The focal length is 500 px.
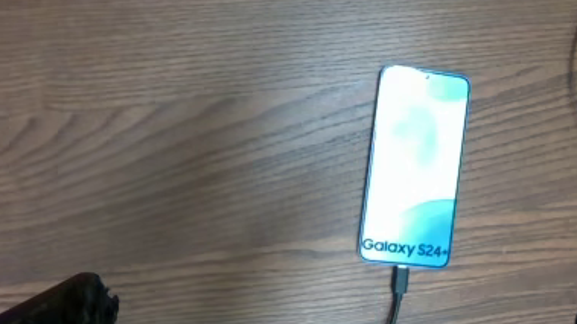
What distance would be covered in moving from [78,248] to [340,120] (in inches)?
8.69

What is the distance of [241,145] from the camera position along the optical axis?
1.301ft

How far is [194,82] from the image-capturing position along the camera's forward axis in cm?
39.4

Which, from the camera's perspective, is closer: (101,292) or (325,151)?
(101,292)

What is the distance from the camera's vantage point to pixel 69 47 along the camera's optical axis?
0.392 metres

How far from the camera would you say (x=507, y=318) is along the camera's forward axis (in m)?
0.407

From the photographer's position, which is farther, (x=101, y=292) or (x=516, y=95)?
(x=516, y=95)

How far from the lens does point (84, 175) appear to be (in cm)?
39.6

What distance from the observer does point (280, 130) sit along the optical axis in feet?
1.301

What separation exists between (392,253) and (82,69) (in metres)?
0.277

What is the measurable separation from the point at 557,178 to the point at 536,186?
21 mm

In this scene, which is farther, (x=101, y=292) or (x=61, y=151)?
(x=61, y=151)

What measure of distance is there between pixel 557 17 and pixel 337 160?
0.754 feet

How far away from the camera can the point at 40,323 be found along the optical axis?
84 mm

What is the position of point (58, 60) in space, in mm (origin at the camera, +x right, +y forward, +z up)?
(-172, 392, 78)

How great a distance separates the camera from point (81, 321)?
9.5 cm

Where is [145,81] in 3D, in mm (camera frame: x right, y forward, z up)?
(-108, 393, 63)

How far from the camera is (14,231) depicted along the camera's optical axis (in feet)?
1.303

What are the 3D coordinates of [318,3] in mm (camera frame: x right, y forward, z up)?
(25, 393, 128)

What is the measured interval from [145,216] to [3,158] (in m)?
0.111

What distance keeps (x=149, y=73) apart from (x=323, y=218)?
0.176 metres
